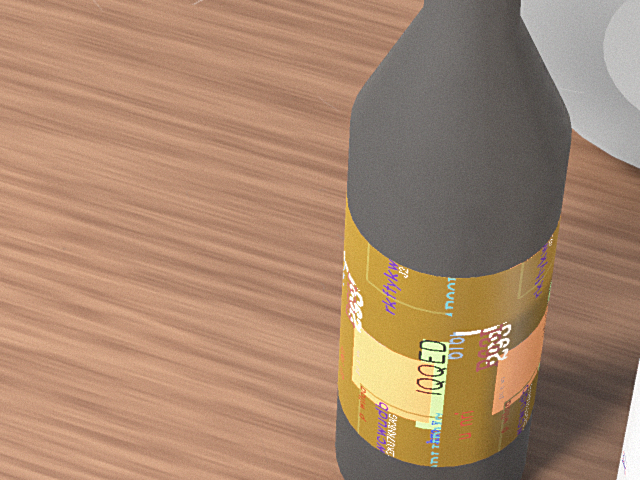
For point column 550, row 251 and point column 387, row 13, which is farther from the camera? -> point column 387, row 13
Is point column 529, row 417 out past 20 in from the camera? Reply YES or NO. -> YES
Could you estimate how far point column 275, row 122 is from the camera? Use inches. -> roughly 44 in
